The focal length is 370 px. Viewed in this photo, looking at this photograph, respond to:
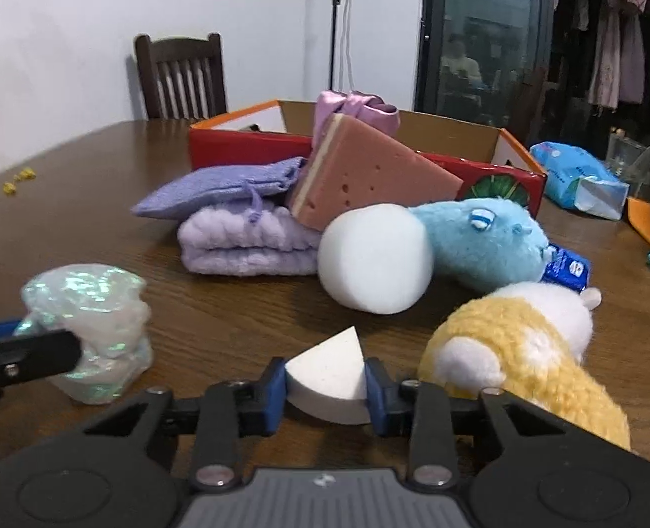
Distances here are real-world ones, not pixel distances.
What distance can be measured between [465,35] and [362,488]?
6.816ft

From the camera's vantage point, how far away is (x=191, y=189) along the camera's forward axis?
0.855 ft

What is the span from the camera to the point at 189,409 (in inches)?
3.35

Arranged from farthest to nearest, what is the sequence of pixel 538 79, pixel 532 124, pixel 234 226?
pixel 532 124, pixel 538 79, pixel 234 226

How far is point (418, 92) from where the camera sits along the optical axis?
1.742m

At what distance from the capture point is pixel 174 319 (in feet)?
0.672

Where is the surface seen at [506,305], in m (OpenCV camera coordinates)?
(0.074, 0.017, 0.139)

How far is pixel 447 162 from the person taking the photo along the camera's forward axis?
273 millimetres

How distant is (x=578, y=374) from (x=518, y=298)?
0.047 m

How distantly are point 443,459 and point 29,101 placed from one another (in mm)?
906

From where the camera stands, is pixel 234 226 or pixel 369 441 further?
pixel 234 226

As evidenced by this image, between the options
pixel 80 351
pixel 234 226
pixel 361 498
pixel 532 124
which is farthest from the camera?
pixel 532 124

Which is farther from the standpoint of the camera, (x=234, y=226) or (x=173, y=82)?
(x=173, y=82)

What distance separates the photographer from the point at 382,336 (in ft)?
0.657

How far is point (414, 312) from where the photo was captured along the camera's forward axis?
0.716 feet

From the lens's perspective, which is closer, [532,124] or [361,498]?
[361,498]

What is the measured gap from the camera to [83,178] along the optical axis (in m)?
0.435

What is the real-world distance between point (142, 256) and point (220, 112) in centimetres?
105.6

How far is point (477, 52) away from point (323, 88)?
2.812 ft

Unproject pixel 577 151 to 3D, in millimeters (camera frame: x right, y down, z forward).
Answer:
(345, -158, 405)

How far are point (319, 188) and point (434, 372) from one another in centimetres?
12.9

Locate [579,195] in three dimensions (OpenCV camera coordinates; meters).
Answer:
(0.316, -0.088, 0.376)

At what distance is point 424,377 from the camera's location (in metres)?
0.138
